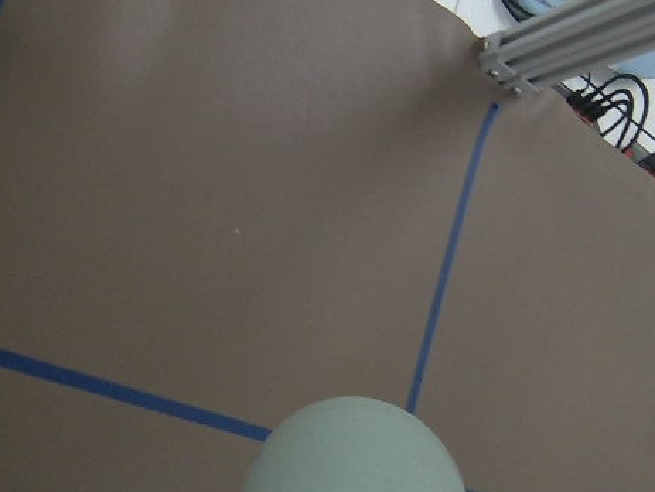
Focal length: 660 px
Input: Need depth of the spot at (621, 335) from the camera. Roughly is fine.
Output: 72 centimeters
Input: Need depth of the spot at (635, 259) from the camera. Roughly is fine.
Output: 74 centimeters
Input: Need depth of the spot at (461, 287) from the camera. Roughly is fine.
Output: 59 centimeters
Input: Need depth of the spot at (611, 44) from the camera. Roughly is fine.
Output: 54 centimeters
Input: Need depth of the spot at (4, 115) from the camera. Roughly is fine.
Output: 39 centimeters
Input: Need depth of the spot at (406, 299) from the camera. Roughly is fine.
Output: 55 centimeters
